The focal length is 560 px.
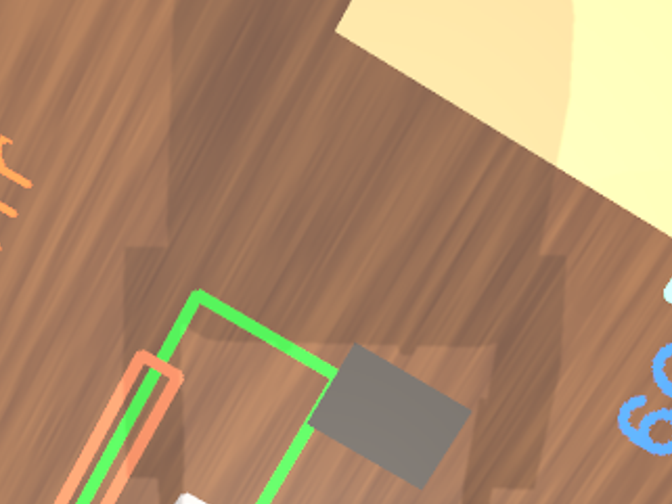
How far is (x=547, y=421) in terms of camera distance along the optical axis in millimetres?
159

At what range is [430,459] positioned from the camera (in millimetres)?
160

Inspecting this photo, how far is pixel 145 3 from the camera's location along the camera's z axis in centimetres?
17.0

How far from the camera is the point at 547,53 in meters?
0.164

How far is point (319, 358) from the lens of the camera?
0.163 meters
